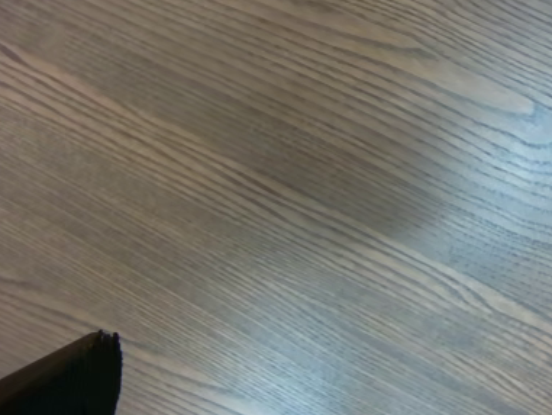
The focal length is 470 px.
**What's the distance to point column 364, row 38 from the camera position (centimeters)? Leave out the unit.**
30.5

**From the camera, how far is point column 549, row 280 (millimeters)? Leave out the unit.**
296

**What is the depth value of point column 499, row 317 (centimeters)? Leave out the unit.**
30.9

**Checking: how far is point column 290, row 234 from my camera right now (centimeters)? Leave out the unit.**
33.9

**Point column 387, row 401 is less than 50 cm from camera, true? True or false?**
true

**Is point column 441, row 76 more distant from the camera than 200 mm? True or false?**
true

